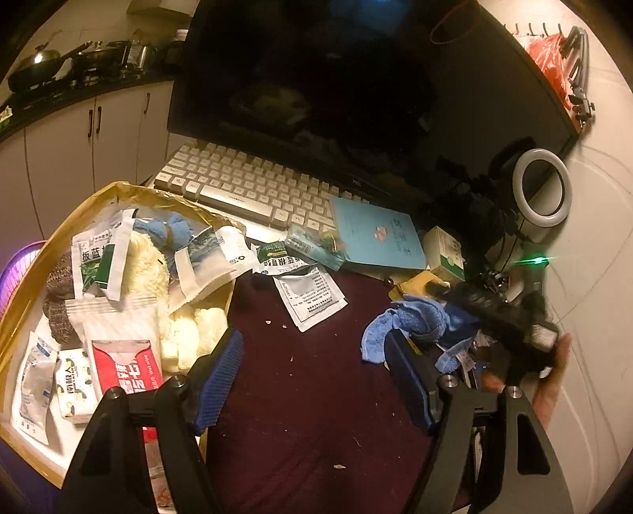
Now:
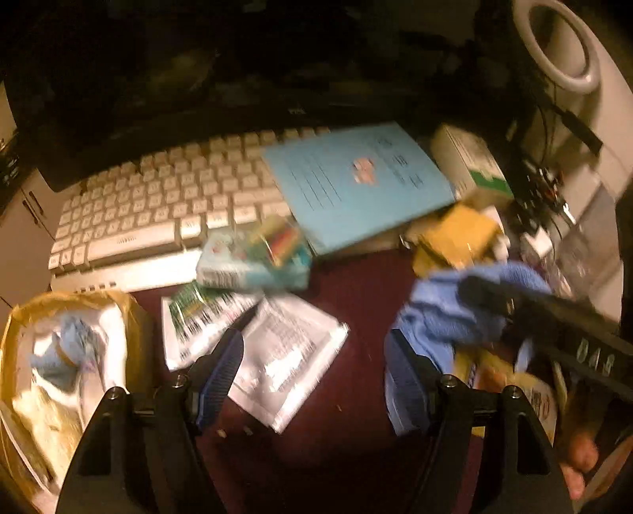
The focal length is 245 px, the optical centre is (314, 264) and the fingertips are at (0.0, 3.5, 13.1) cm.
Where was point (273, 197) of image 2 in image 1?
[330, 224]
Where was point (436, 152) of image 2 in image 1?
[426, 240]
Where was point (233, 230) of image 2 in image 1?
[305, 229]
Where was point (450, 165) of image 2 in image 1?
[431, 249]
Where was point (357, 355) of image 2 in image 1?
[349, 316]
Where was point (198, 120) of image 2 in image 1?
[293, 154]
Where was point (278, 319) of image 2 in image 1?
[319, 277]
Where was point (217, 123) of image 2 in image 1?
[309, 165]
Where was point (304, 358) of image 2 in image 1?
[324, 302]
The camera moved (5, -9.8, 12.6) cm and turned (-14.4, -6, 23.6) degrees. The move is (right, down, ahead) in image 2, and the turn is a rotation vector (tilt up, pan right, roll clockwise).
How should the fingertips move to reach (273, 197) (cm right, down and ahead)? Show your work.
Same point in image 1: (330, 224)
Lens distortion: small
Corrected for the turn = (330, 224) rotated by (14.4, 6, -23.6) degrees = (325, 149)
Disparity in x = 325 - 273 = 52 px
Pixels from centre = 325 - 314 = 11 px
Depth = (focal length * move right - pixels from centre * move ahead) / disparity = (245 * 5 - 11 * 12.6) / 52 = (1225 - 138.6) / 52 = 1086.4 / 52 = 20.9 cm
Right of the camera: about -3.6 cm
Down from the camera: about -5.9 cm
Offset = (right, down, depth) - fingertips = (-3.6, -5.9, 20.9) - (0.0, 3.5, 13.1) = (-3.6, -9.4, 7.8) cm
Between the fingers? no
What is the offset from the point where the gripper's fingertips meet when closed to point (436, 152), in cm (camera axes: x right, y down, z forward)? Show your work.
Same point in image 1: (426, 240)
Lens distortion: too large to triangulate
Depth: about 23.5 cm
Right of the camera: about 14.2 cm
Down from the camera: about -13.0 cm
Offset = (right, down, depth) - fingertips = (14.2, -13.0, 23.5) - (0.0, 3.5, 13.1) = (14.2, -16.5, 10.4) cm
Between the fingers? no
